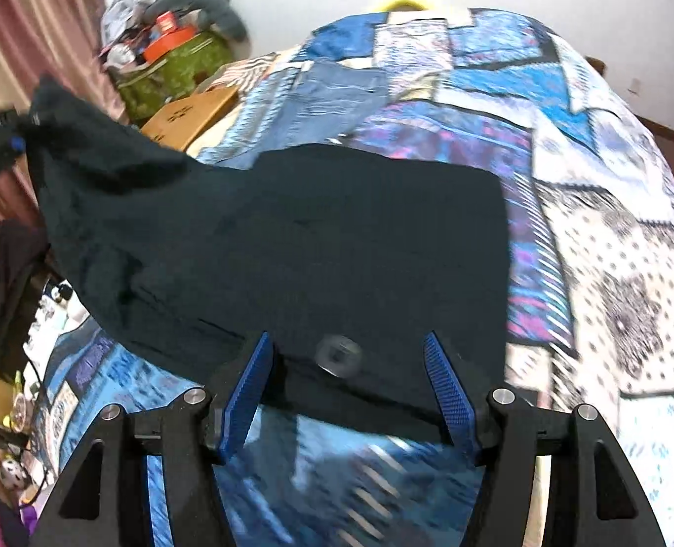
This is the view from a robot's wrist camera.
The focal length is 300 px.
Operator: Measure the straight-line distance from the black pants @ (x=306, y=241) to the patchwork bedspread @ (x=603, y=212). (Unit: centimeters) Digits only.
Robot: 30.0
Operator: How far from the spot at (x=375, y=7) is the spot at (x=261, y=52) (centimeters)? Digits only.
Robot: 69.9
Operator: Hey, which is nearer the camera, the black pants @ (x=306, y=241) or the patchwork bedspread @ (x=603, y=212)?
Robot: black pants
